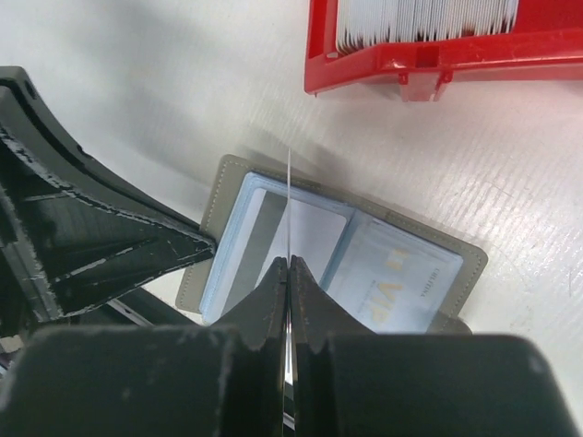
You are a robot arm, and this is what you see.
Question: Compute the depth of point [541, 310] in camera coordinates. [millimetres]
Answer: 190 mm

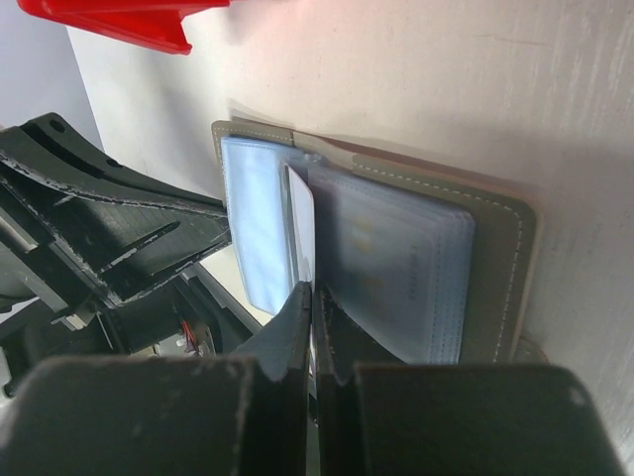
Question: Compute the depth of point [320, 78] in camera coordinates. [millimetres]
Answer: 139 mm

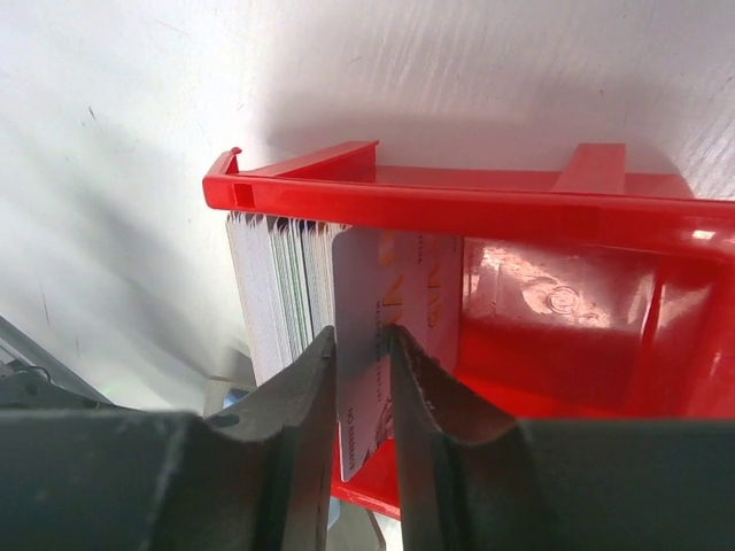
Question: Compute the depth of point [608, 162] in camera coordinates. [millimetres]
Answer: 127 mm

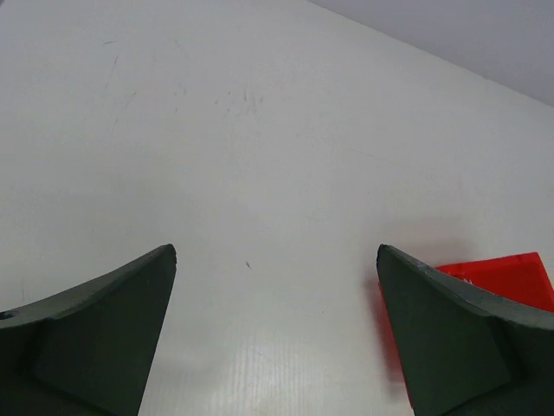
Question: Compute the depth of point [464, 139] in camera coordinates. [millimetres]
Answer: 514 mm

